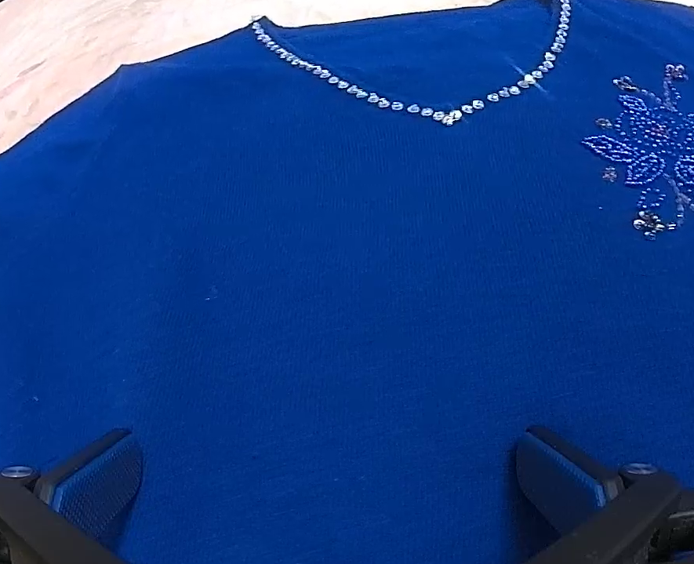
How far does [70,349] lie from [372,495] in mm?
123

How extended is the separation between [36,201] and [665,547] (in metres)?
0.29

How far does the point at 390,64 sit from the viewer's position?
28.7 centimetres

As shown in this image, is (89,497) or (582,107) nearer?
(89,497)

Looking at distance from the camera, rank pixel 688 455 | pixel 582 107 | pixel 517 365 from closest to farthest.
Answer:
pixel 688 455
pixel 517 365
pixel 582 107

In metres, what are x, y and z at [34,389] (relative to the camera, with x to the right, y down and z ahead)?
(-0.113, 0.038, 0.188)

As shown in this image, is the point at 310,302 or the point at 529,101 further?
the point at 529,101

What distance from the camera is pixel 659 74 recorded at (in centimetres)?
25.1

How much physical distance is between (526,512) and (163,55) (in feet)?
1.09

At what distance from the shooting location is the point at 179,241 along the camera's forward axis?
0.23m

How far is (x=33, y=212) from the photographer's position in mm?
260

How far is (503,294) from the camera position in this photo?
0.18 metres

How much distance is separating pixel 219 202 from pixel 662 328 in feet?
0.57

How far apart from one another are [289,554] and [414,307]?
3.36 inches

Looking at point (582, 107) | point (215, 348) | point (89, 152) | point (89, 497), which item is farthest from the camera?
point (89, 152)

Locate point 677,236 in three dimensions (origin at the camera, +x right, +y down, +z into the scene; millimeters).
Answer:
(117, -17, 184)

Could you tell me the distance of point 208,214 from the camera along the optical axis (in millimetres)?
233

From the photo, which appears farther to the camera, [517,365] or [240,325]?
[240,325]

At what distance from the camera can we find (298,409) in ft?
0.56

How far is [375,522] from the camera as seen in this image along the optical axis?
0.472 ft

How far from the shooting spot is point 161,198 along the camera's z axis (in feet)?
0.81

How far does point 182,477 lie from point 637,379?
0.14 metres

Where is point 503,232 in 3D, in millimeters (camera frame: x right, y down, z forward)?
(54, -17, 200)
